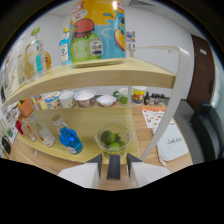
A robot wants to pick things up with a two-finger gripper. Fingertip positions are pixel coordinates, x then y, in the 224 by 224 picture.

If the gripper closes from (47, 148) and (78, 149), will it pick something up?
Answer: No

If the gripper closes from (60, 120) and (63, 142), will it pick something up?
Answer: Yes

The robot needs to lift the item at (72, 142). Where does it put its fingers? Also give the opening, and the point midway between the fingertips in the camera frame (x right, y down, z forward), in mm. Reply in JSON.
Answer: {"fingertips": [[50, 131], [77, 128]], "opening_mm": 60, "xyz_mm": [-90, 32, 139]}

